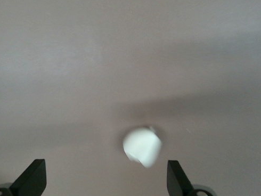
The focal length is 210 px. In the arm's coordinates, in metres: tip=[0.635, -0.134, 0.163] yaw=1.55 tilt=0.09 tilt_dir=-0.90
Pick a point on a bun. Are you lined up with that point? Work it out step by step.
Bun: at (142, 146)
Spot straight below the gripper: (119, 119)
Gap right in the picture ~ 0.035 m
Gap up in the picture ~ -0.040 m
Picture right, in the arm's axes = (cos(yaw), sin(yaw)) = (cos(1.55), sin(1.55)) = (0.021, 1.000)
Picture up, in the arm's axes = (-sin(yaw), cos(yaw)) = (-1.000, 0.021)
Move = gap right * picture right + gap up * picture up = 0.035 * (0.021, 1.000) + (-0.040) * (-1.000, 0.021) = (0.041, 0.034) m
Goal = tip + move = (0.635, -0.134) + (0.041, 0.034) = (0.676, -0.100) m
Length of the move = sqrt(0.041**2 + 0.034**2) = 0.053 m
Lined up (within 0.02 m)? 0.053 >= 0.02, so no
